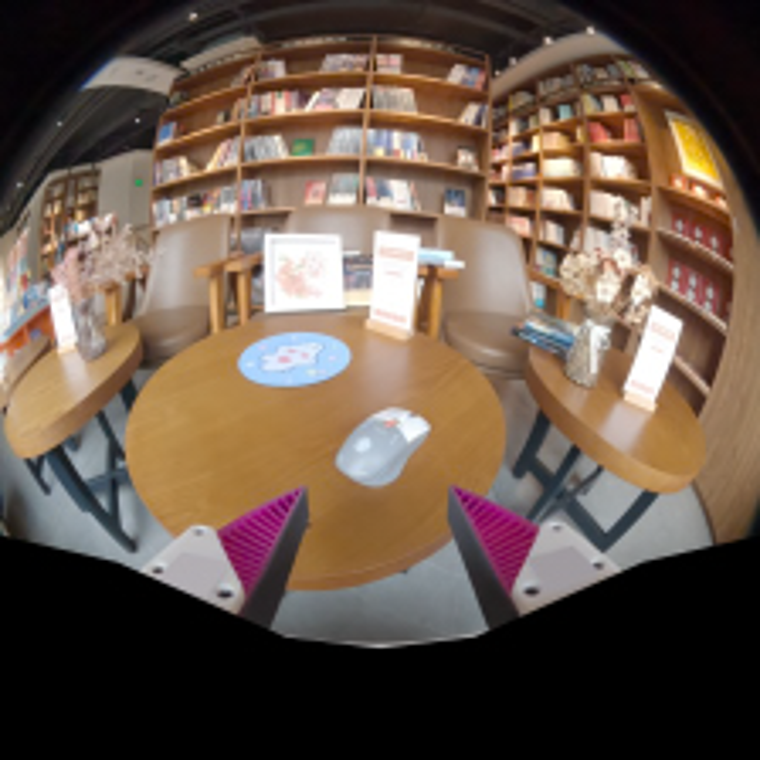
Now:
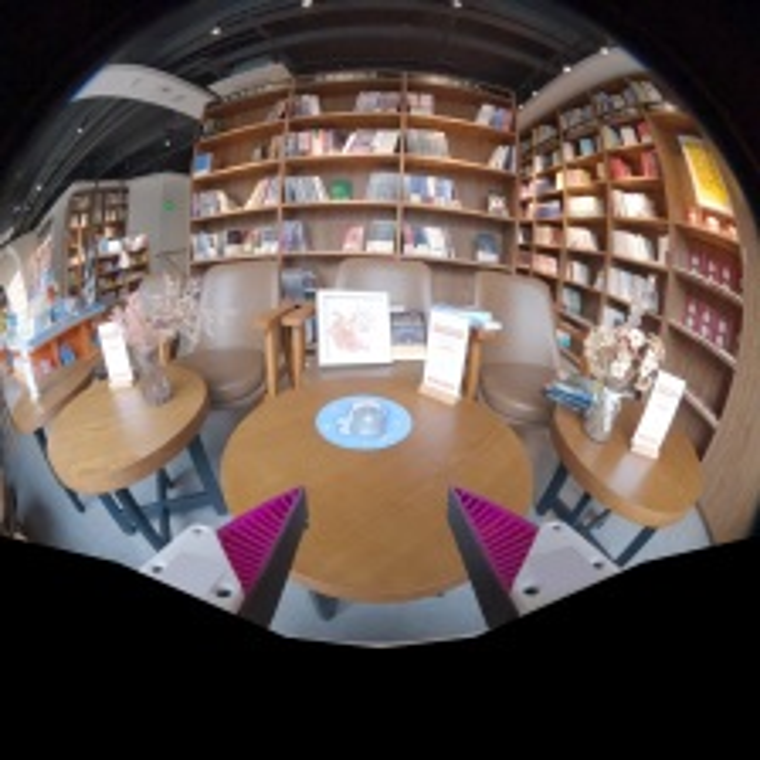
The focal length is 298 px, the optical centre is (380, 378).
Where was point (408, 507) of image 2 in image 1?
[332, 455]
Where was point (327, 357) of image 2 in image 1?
[273, 304]
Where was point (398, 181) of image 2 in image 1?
[361, 135]
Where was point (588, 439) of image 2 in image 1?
[572, 383]
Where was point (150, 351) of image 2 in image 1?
[86, 302]
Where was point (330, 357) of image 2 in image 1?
[277, 304]
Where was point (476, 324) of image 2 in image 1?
[436, 261]
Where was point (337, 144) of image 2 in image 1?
[300, 102]
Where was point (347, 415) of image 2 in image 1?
[276, 351]
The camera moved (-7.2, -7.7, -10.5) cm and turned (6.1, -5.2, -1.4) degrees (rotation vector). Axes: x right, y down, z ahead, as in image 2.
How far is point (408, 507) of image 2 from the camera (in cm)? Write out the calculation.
In image 1: (332, 455)
Lens distortion: too large to triangulate
Depth: about 42.9 cm
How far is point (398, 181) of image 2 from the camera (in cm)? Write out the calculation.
In image 1: (361, 135)
Lens distortion: too large to triangulate
Depth: about 173.7 cm
